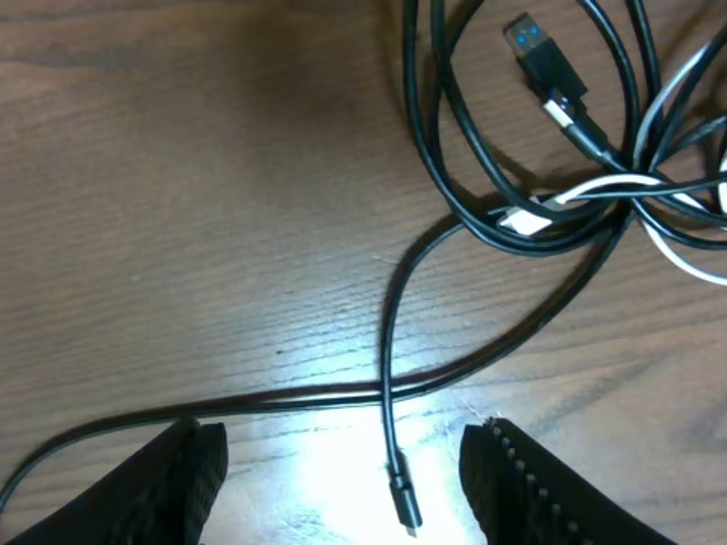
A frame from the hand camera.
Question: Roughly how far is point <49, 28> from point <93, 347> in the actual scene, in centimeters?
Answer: 13.2 cm

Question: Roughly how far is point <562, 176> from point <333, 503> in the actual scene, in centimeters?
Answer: 18.2 cm

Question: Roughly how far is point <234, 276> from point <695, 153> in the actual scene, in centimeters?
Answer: 20.7 cm

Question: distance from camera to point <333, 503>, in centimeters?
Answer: 23.2 cm

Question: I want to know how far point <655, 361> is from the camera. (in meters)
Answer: 0.232 m

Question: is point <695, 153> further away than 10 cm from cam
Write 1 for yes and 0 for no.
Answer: 1

